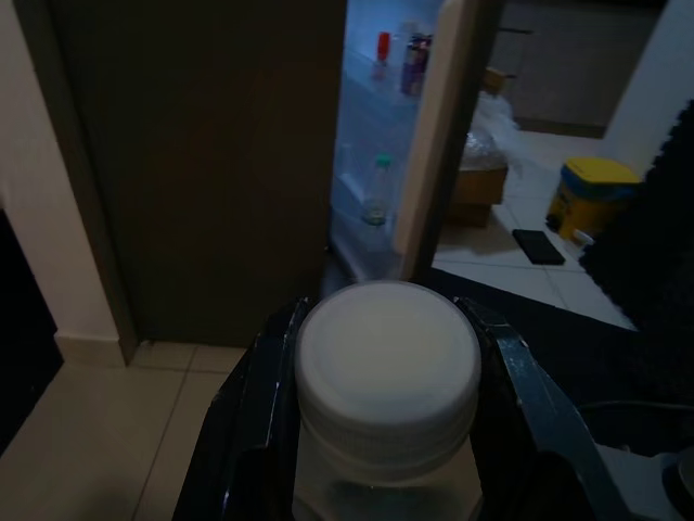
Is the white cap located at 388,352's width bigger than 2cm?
Yes.
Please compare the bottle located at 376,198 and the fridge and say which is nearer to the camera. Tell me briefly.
The fridge, it seems.
